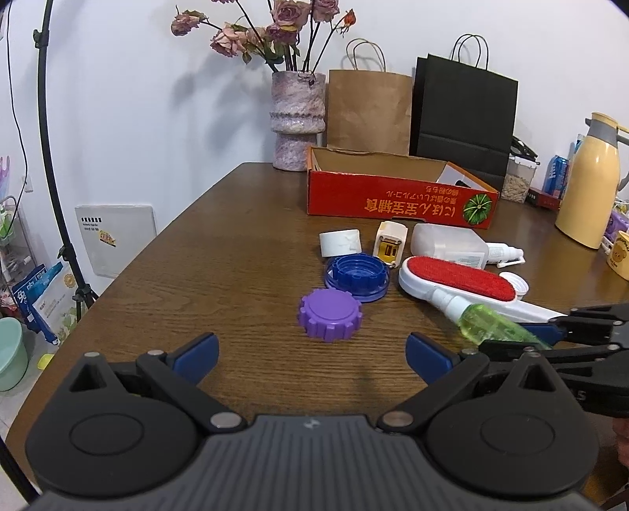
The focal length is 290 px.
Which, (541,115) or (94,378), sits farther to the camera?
(541,115)

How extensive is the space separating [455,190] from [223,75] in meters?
0.652

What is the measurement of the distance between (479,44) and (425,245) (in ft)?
2.234

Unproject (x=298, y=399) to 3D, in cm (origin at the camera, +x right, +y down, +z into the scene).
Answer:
(-1.0, 9.2, 18.1)

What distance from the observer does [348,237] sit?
0.305 m

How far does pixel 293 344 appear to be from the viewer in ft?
0.739

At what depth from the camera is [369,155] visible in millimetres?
604

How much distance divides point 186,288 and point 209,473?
259 millimetres

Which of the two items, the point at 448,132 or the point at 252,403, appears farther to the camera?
the point at 448,132

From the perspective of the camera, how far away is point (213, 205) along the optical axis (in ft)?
1.526

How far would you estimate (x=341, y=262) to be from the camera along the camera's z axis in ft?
0.973

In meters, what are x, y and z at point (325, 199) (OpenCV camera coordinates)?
(0.018, -0.094, 0.428)

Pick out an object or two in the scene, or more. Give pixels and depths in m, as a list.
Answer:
- purple cap (330,315): 0.231 m

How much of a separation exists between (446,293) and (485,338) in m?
0.063

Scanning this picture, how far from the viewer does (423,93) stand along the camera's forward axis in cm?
54.7

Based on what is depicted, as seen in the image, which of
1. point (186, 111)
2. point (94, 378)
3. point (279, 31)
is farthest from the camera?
point (186, 111)

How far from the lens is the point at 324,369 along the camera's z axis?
0.206m

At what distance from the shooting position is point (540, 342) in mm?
167
